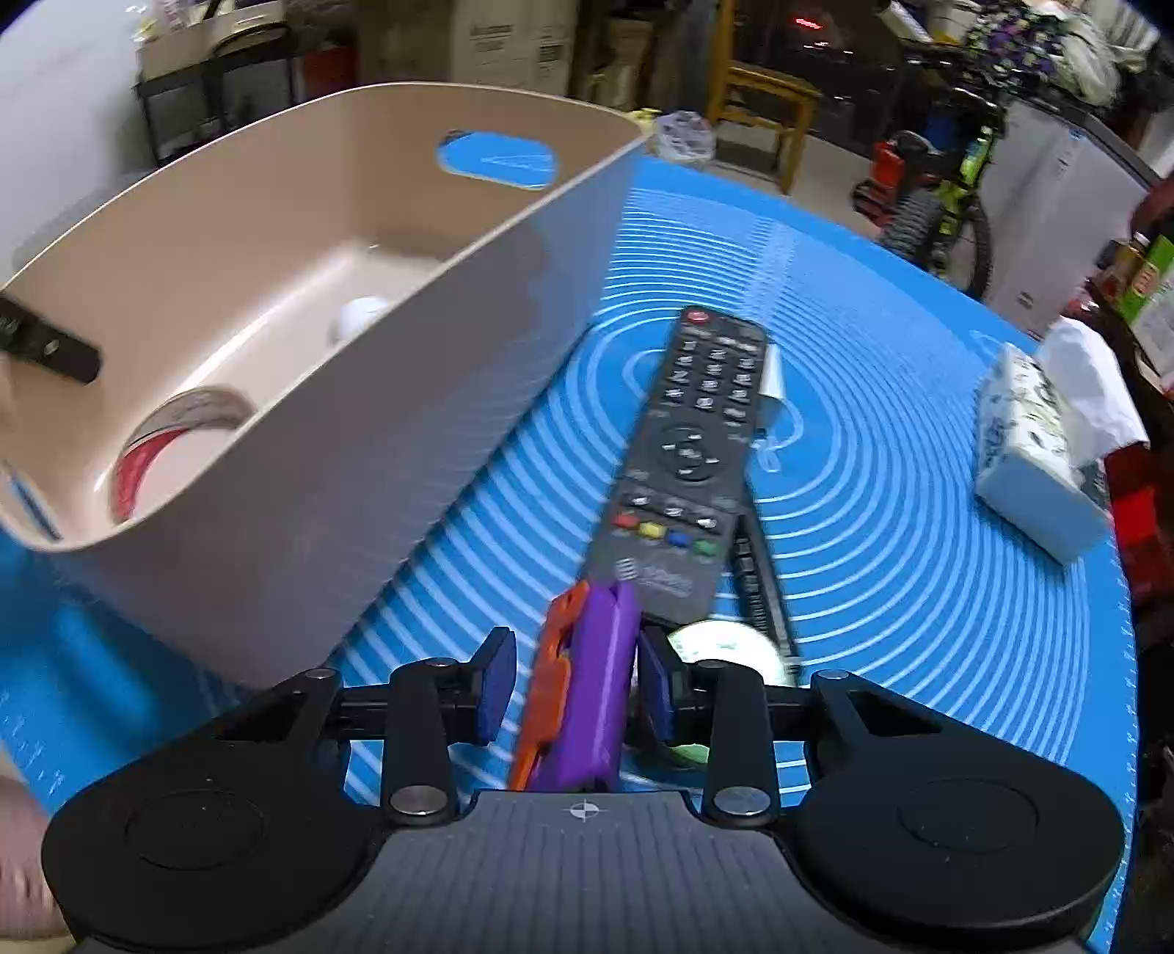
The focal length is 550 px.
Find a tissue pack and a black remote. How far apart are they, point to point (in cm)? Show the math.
Tissue pack: pixel (1034, 455), depth ≈ 22.4 cm
Black remote: pixel (684, 455), depth ≈ 21.8 cm
Difference in the image plane ≈ 20.7 cm
Depth difference = 22.4 − 21.8 = 0.6 cm
Distance = √(difference in the image plane² + depth difference²) = √(20.7² + 0.6²) = 20.7 cm
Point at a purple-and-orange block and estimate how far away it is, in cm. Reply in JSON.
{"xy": [597, 661], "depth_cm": 13.1}
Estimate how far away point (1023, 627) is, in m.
0.22
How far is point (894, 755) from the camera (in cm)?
6.0
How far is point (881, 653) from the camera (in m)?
0.21
